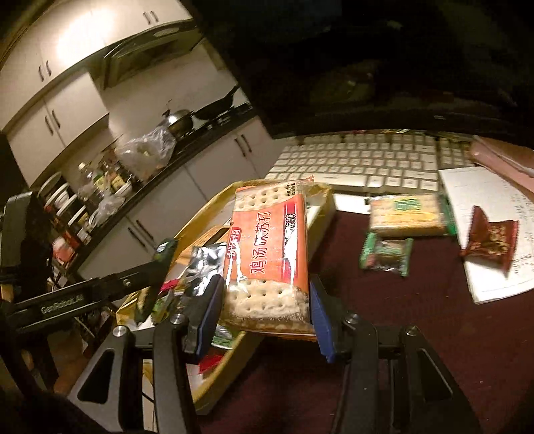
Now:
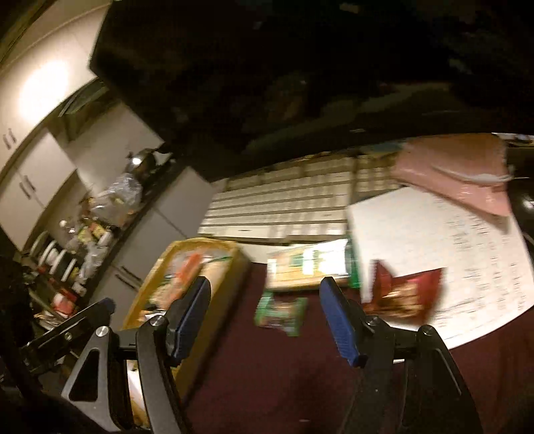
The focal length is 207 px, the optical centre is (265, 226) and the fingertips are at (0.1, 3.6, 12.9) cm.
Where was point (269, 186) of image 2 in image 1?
[353, 145]
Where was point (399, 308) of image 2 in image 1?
[496, 247]
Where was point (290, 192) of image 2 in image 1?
[377, 152]
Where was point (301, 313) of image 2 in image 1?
[409, 253]
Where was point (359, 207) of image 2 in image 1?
[448, 173]
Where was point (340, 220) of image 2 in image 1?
[434, 180]
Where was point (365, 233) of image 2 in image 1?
[457, 193]
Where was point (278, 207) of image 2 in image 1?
[367, 162]
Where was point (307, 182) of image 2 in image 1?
[394, 147]
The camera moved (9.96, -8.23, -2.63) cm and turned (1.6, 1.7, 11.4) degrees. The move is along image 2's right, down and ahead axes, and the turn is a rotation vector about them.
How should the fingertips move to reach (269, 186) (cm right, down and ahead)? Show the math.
Same point in image 1: (353, 145)
Lens distortion: too large to triangulate
Depth ≈ 32.2 cm
Right of the camera = (x - centre x) · depth / focal length = (269 - 265) · 32.2 / 207 = 0.6 cm
Down from the camera = (y - centre y) · depth / focal length = (186 - 226) · 32.2 / 207 = -6.2 cm
From the fingertips = (right, down, depth) - fingertips = (0.6, -6.2, 32.2) - (0.1, 3.6, 12.9) = (0.5, -9.8, 19.3) cm
Is that point where the fingertips would close? no
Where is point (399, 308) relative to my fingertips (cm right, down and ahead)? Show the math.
Same point in image 1: (496, 247)
Lens distortion: too large to triangulate
Depth ≈ 12.2 cm
Right of the camera ≈ 10.1 cm
Down from the camera ≈ 6.2 cm
From the fingertips = (right, down, depth) - fingertips = (10.1, 6.2, 12.2) - (0.1, 3.6, 12.9) = (10.0, 2.6, -0.7) cm
Is that point where the fingertips would close? no
